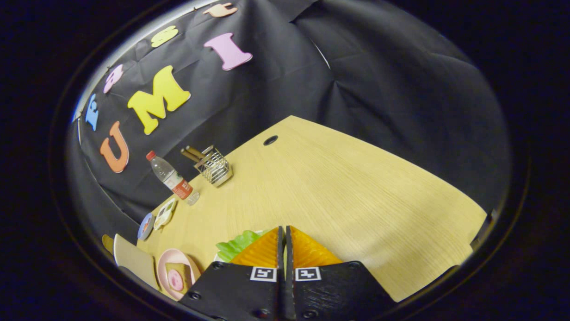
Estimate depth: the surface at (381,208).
15.6 centimeters

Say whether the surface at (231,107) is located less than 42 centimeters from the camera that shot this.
no

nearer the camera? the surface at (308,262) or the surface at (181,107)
the surface at (308,262)

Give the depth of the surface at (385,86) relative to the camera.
42.7 centimeters

